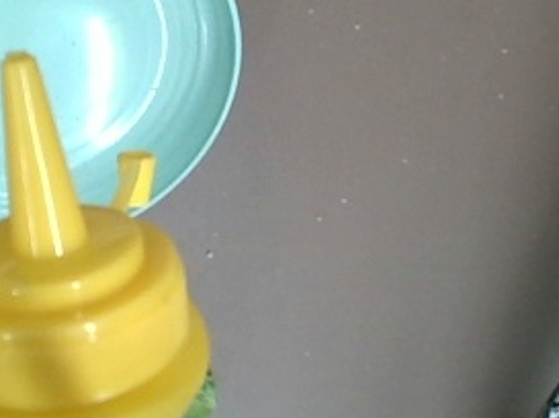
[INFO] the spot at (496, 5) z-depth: 475 millimeters.
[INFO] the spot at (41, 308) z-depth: 105 millimeters.
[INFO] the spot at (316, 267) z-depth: 572 millimeters.
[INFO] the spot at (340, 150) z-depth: 502 millimeters.
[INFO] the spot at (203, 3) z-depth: 370 millimeters.
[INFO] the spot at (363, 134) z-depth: 500 millimeters.
